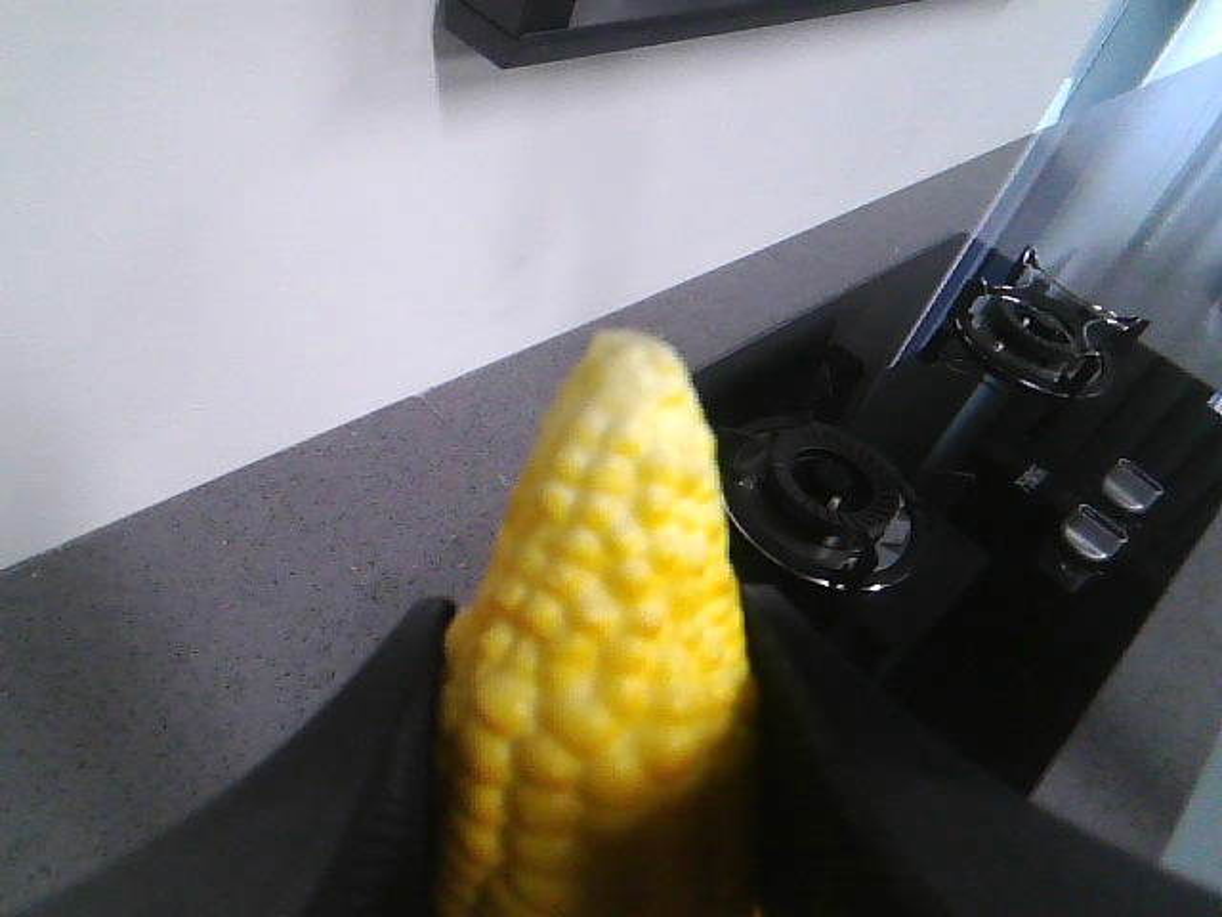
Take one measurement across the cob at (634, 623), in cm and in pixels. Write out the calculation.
Real size ≈ 3.2 cm
Endpoints: (452, 622), (744, 625)
Size in pixels = √((744 − 452)² + (625 − 622)²) = 292 px
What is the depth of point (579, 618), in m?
0.093
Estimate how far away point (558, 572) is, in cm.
9.4
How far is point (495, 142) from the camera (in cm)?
64.6
